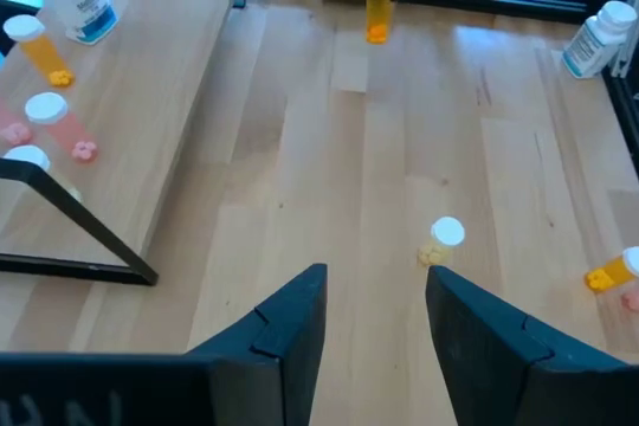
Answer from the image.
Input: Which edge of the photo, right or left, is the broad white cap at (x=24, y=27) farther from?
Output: right
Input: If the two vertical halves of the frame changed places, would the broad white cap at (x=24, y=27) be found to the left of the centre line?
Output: no
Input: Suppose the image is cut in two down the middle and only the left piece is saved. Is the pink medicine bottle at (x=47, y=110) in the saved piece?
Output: yes
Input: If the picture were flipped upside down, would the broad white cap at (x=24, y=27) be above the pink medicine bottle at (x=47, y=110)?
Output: no
